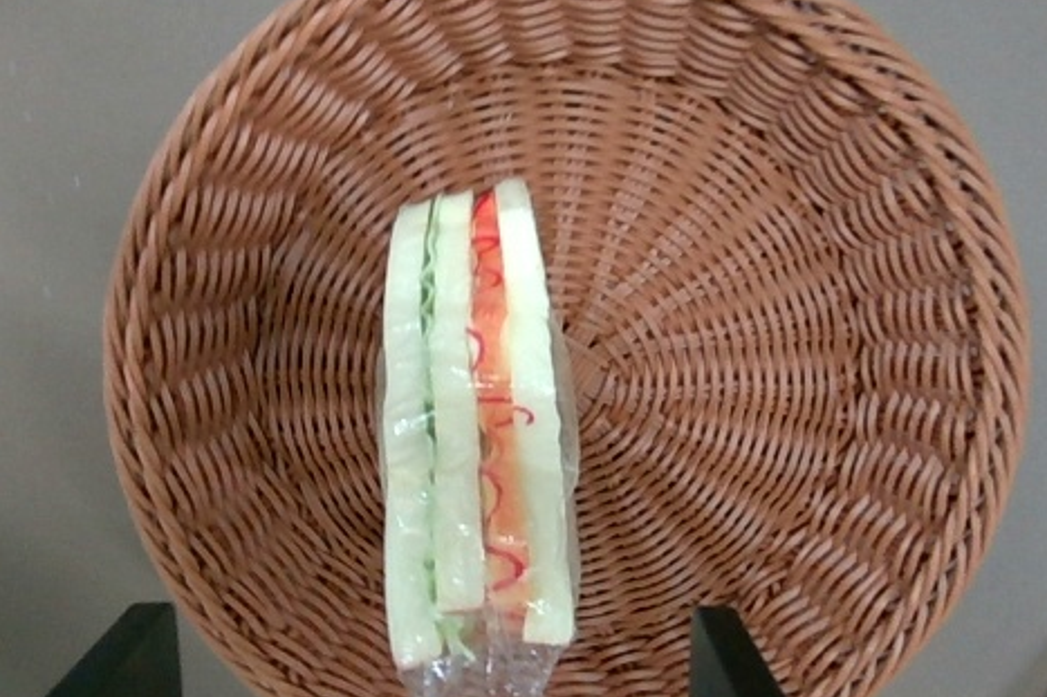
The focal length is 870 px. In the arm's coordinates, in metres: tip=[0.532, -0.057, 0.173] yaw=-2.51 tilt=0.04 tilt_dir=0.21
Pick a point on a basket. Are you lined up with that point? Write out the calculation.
Basket: pixel (785, 290)
Spot straight below the gripper: (465, 512)
Error right in the image ≈ 0.107 m
Error up in the image ≈ 0.047 m
Image right, in the arm's axes = (cos(yaw), sin(yaw)) = (cos(-2.51), sin(-2.51)) = (-0.807, -0.590)
Image up, in the arm's axes = (-sin(yaw), cos(yaw)) = (0.590, -0.807)
Move = error right * image right + error up * image up = 0.107 * (-0.807, -0.590) + 0.047 * (0.590, -0.807) = (-0.059, -0.101) m
Target = tip + move = (0.532, -0.057) + (-0.059, -0.101) = (0.473, -0.158) m
Distance to move = sqrt((-0.059)^2 + (-0.101)^2) = 0.117 m
Lined up (within 0.02 m)? 0.117 >= 0.02, so no
